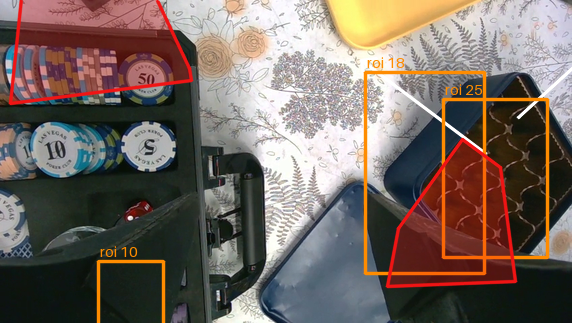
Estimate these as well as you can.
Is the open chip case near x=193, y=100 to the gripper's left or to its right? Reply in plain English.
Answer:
Aligning the TCP with the open chip case near x=193, y=100 requires a shift to the left.
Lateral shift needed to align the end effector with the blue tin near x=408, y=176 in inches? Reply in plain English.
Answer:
The lateral shift required before the jaws line up with the blue tin near x=408, y=176 is 5.1 in to the right.
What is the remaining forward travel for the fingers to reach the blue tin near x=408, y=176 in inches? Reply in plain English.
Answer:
Moving straight along its axis, the tool tip reaches the level of the blue tin near x=408, y=176 after 4.1 in.
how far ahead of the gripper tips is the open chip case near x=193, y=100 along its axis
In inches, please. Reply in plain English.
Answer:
Depth-wise, along the approach, the open chip case near x=193, y=100 lies in front of the fingers by 4.1 in.
